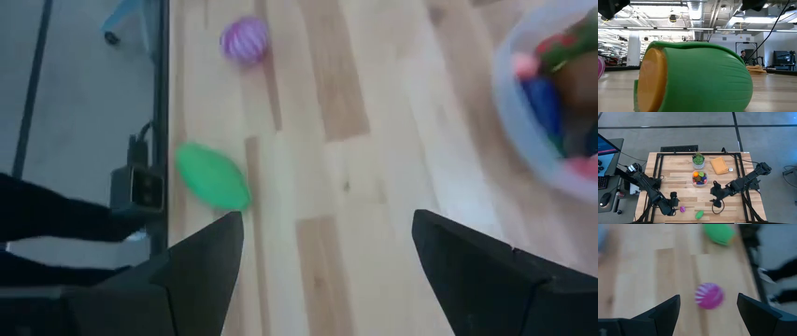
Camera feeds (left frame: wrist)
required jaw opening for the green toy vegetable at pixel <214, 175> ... 5 cm
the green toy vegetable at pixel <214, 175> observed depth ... 29 cm
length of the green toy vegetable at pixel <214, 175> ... 9 cm
